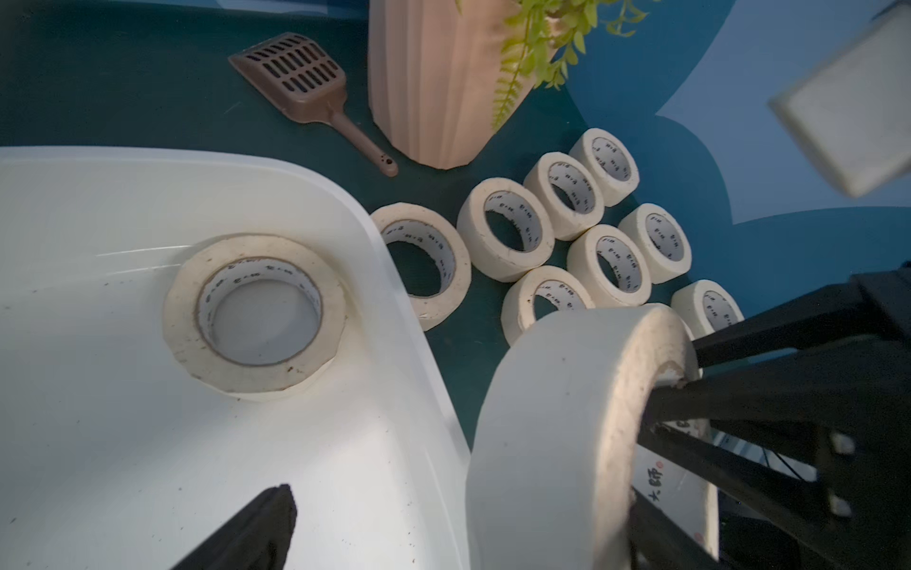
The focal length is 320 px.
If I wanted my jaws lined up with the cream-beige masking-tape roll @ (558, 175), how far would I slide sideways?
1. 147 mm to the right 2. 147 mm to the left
1
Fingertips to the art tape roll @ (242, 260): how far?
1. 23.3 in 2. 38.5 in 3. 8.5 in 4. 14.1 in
3
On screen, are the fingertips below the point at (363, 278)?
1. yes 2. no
1
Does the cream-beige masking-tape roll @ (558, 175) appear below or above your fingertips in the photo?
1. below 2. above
2
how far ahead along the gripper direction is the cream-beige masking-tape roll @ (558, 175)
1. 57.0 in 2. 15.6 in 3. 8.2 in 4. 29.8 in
2
